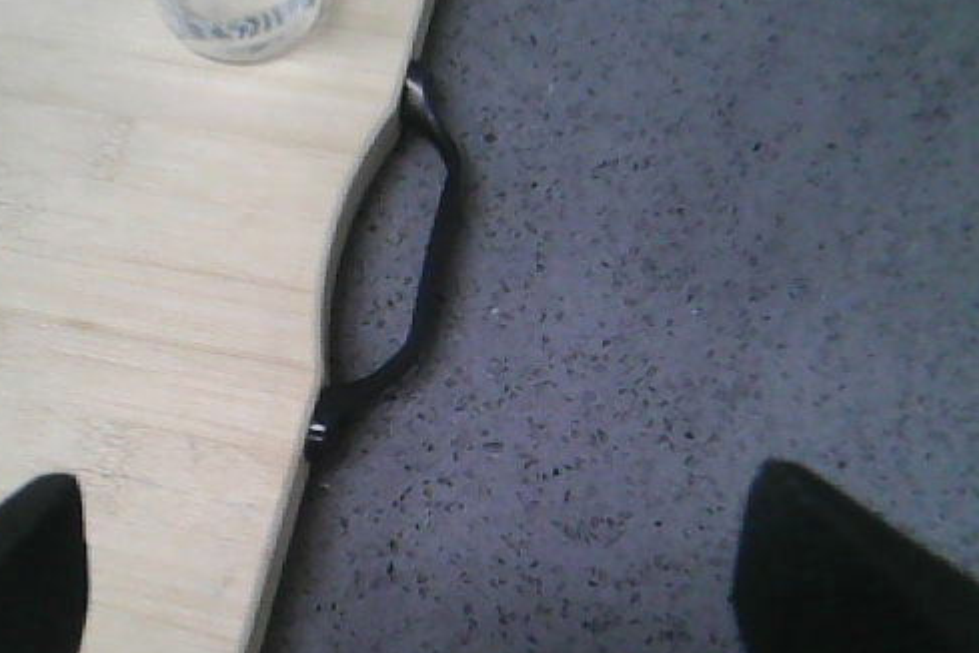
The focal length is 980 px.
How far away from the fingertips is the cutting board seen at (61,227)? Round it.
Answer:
6 inches.
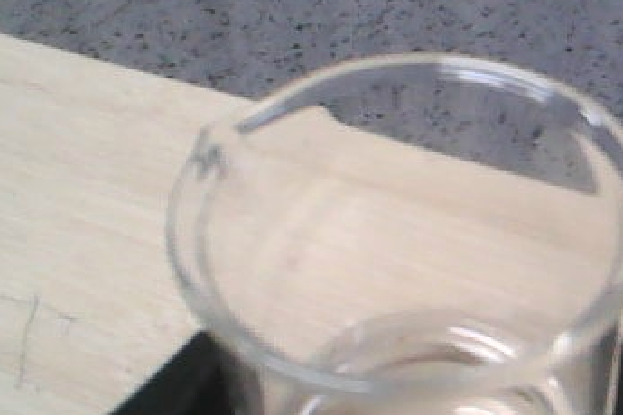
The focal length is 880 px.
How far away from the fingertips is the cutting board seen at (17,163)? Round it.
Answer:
5 inches.
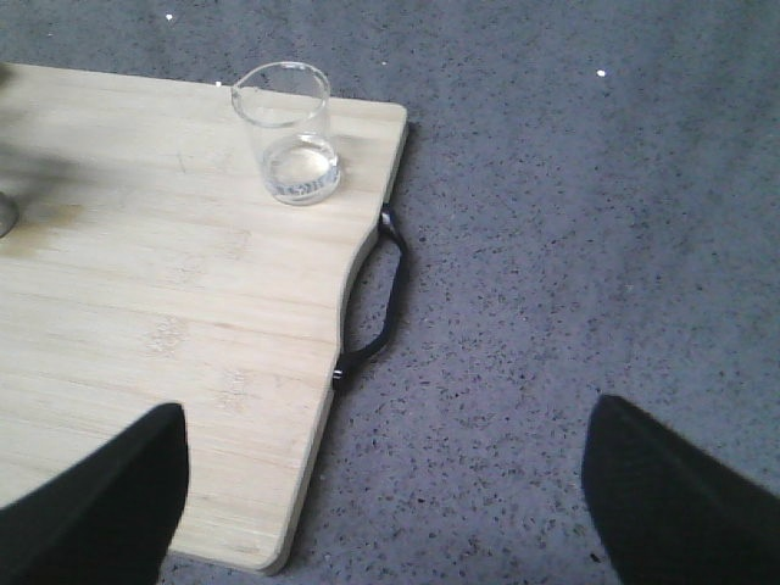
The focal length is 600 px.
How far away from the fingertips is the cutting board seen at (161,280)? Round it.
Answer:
9 inches.
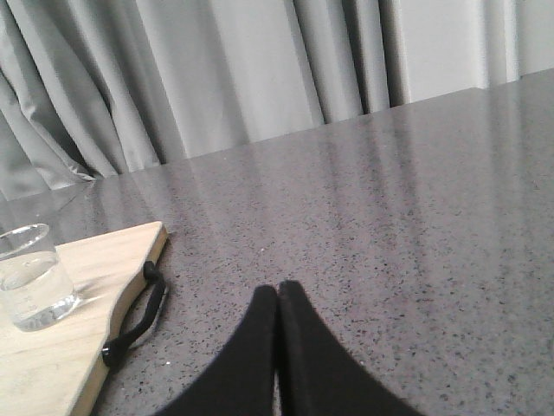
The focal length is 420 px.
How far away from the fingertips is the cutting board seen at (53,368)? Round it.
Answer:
8 inches.
